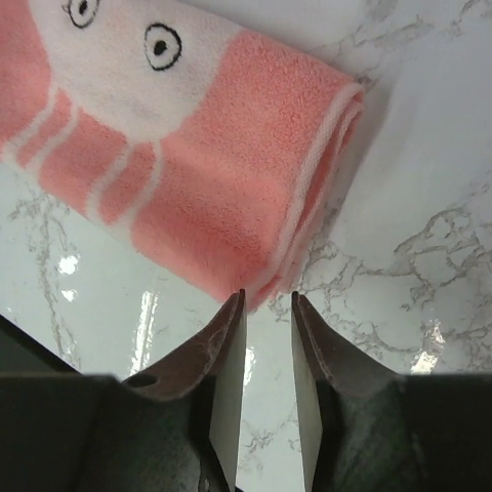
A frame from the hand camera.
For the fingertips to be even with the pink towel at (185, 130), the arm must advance 7.8 centimetres.
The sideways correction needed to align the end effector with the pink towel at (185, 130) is 3.8 centimetres left.
